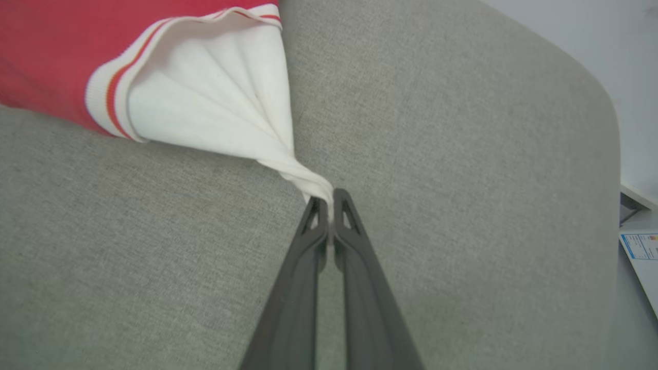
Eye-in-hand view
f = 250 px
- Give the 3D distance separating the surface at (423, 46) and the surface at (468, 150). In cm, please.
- 10.2cm
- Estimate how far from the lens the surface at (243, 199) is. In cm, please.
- 16.0cm
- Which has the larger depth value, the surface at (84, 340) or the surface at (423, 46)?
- the surface at (423, 46)
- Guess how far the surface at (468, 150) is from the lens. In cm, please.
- 20.3cm
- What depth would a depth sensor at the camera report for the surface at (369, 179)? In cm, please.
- 17.9cm
